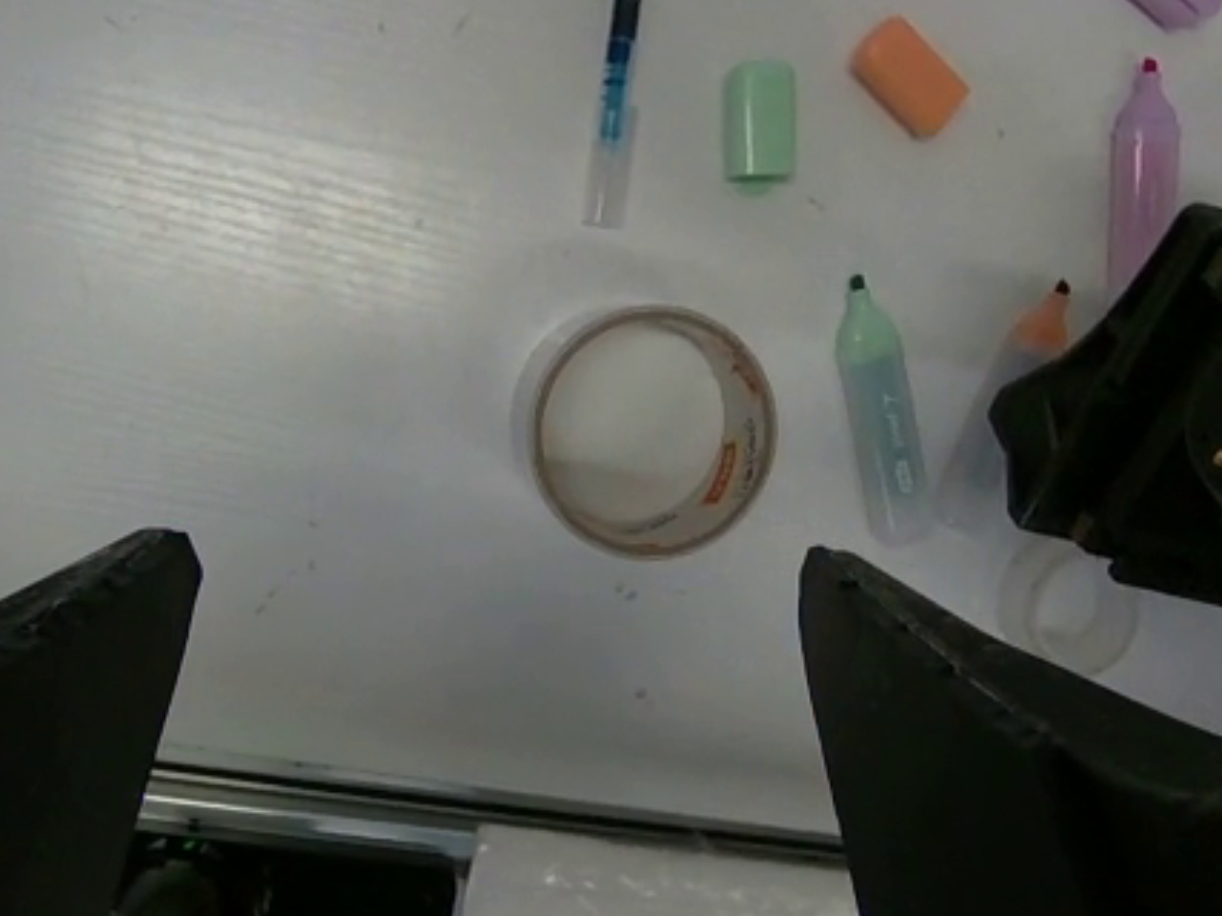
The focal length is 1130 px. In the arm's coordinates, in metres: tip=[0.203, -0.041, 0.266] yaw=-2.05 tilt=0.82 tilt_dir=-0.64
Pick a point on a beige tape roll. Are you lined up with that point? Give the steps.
Beige tape roll: at (651, 427)
Going straight down, the gripper lands at: (403, 427)
Gap right in the image: about 0.090 m
Gap up in the image: about 0.000 m
Image right, in the arm's axes = (cos(yaw), sin(yaw)) = (cos(-2.05), sin(-2.05)) = (-0.461, -0.887)
Image up, in the arm's axes = (-sin(yaw), cos(yaw)) = (0.887, -0.461)
Move = gap right * image right + gap up * image up = 0.090 * (-0.461, -0.887) + 0.000 * (0.887, -0.461) = (-0.041, -0.080) m
New position = tip + move = (0.203, -0.041) + (-0.041, -0.080) = (0.162, -0.121) m
Distance to move = sqrt((-0.041)^2 + (-0.080)^2) = 0.090 m
Lined up (within 0.02 m)? 0.090 >= 0.02, so no
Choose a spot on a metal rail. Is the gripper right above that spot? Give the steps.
Metal rail: at (304, 777)
Going straight down, the gripper lands at: (403, 427)
Gap right in the image: about -0.037 m
Gap up in the image: about -0.130 m
Image right, in the arm's axes = (cos(yaw), sin(yaw)) = (cos(-2.05), sin(-2.05)) = (-0.461, -0.887)
Image up, in the arm's axes = (-sin(yaw), cos(yaw)) = (0.887, -0.461)
Move = gap right * image right + gap up * image up = -0.037 * (-0.461, -0.887) + (-0.130) * (0.887, -0.461) = (-0.098, 0.093) m
New position = tip + move = (0.203, -0.041) + (-0.098, 0.093) = (0.105, 0.052) m
Distance to move = sqrt((-0.098)^2 + 0.093^2) = 0.135 m
Lined up (within 0.02 m)? 0.135 >= 0.02, so no
